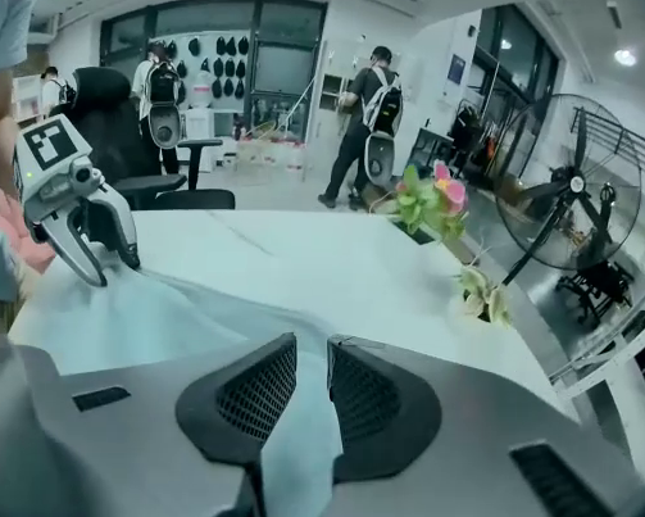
What's the camera's distance to the point at (142,250)? Measure in meters.
It's about 0.209 m away.

Of the two, the point at (273,223) and the point at (416,290), which one is farther back?
The point at (273,223), it's more distant.

Please verify whether the lens is less than 0.8 m from the point at (459,85). (Y/N)
N

Tell which is farther away: the point at (296,204) or the point at (453,167).
The point at (453,167) is the farther one.

depth from camera for the point at (300,355)
Measure in meters.
0.168 m, roughly.

What's the as-the-crow-flies distance from the point at (459,85) to the point at (296,204)? Measure in meters.
Looks like 3.240 m.

